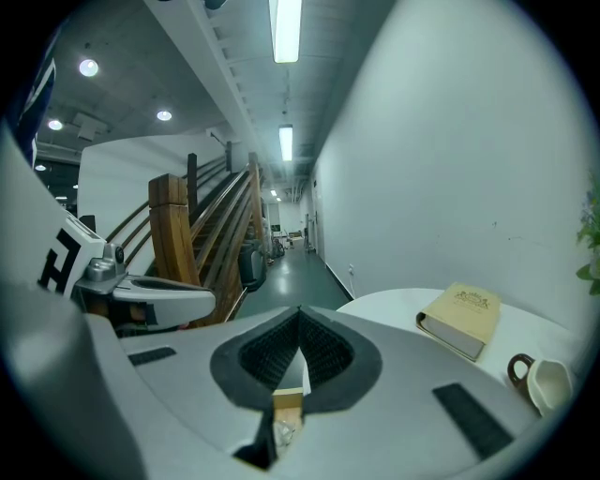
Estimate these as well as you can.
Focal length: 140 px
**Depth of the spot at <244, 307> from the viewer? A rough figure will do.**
The spot at <244, 307> sits about 1.6m away.

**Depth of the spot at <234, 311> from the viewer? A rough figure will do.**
The spot at <234, 311> sits about 1.4m away.

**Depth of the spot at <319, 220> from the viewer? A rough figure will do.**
The spot at <319, 220> sits about 3.1m away.

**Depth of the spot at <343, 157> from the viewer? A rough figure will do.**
The spot at <343, 157> sits about 1.4m away.

